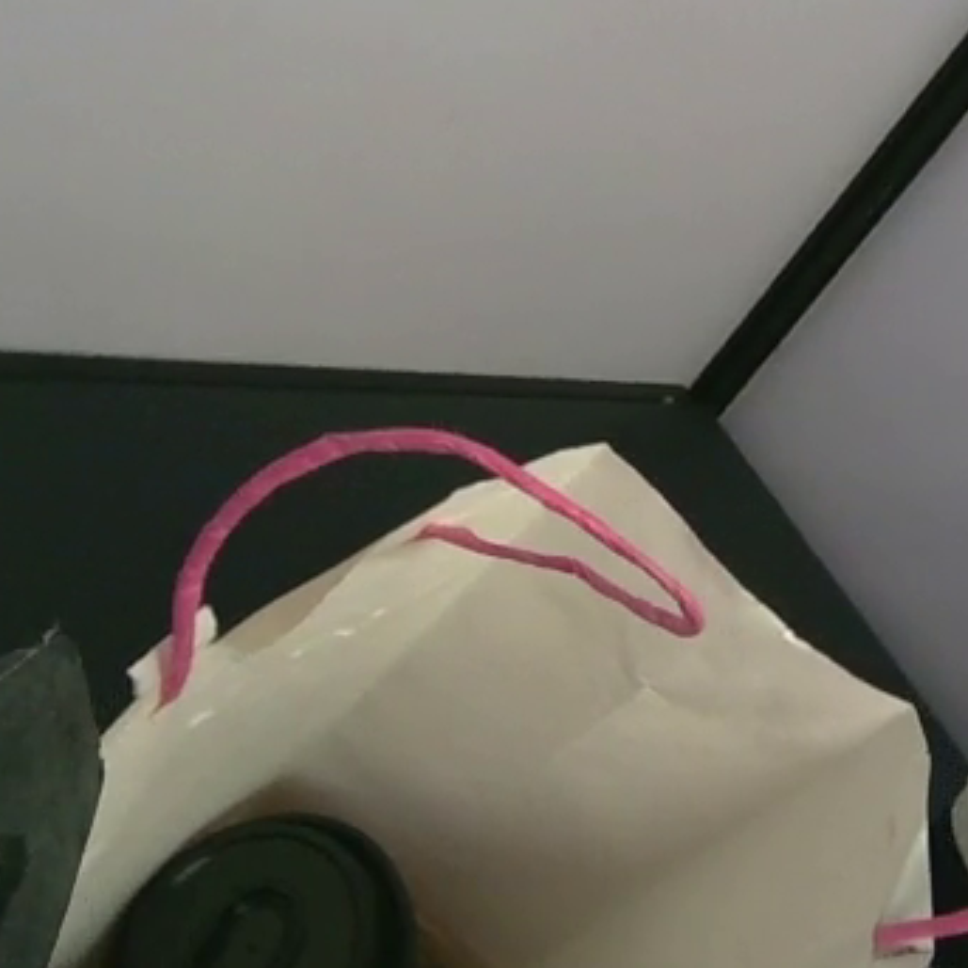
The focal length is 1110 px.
**Question:** I'm trying to aim at the black lid @ (x=280, y=910) — tell me the sideways and up/down shift. Reply in plain English.
**Answer:** Adjust 3.7 inches to the left and 8.5 inches down.

**Question:** Give the depth of the paper bag @ (x=630, y=811) relative to the camera. Reply in plain English.
**Answer:** Depth: 13.0 inches.

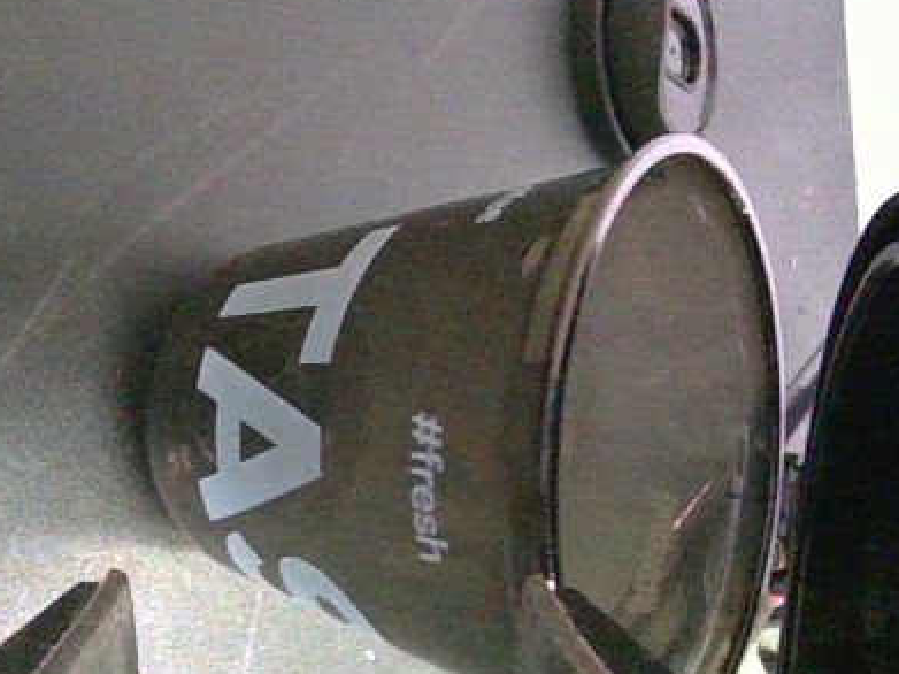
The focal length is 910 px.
**Question:** I'm trying to aim at the black-lidded cup @ (x=415, y=412) — tell me the sideways and up/down shift. Reply in plain English.
**Answer:** Adjust 0.4 inches to the right and 0.4 inches up.

**Question:** Give the depth of the black-lidded cup @ (x=415, y=412) relative to the camera. Reply in plain English.
**Answer:** Depth: 4.5 inches.

